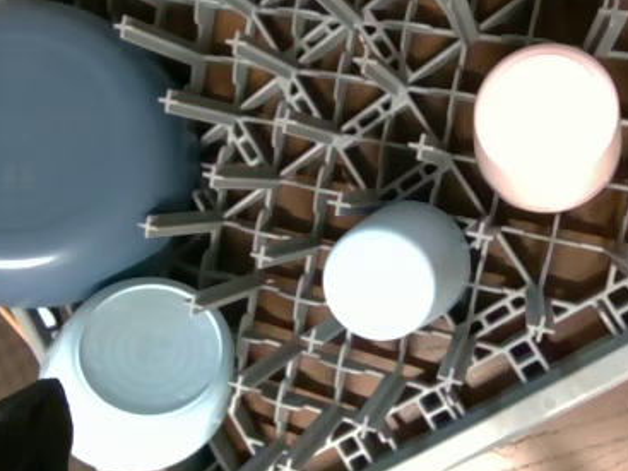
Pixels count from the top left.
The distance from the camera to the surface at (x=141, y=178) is 0.34 metres.
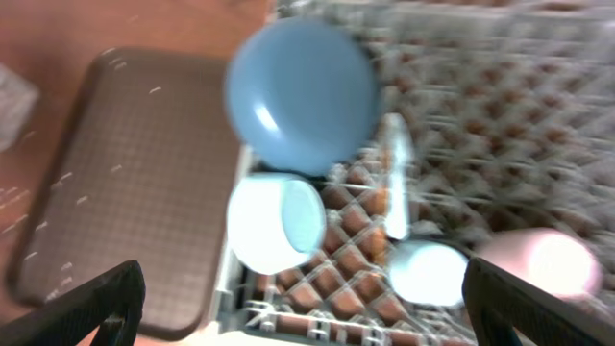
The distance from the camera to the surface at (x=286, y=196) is 0.34 metres.
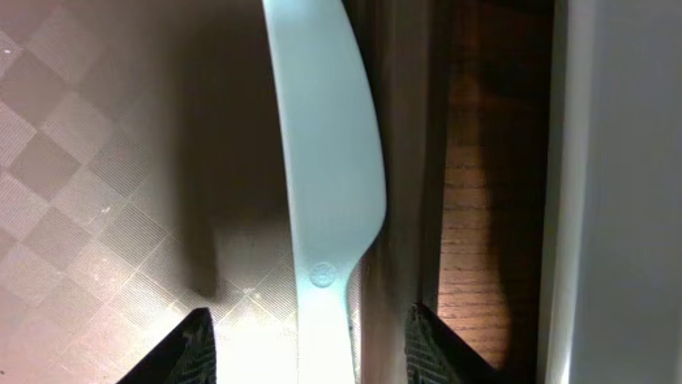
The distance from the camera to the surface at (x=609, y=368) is 0.12 metres.
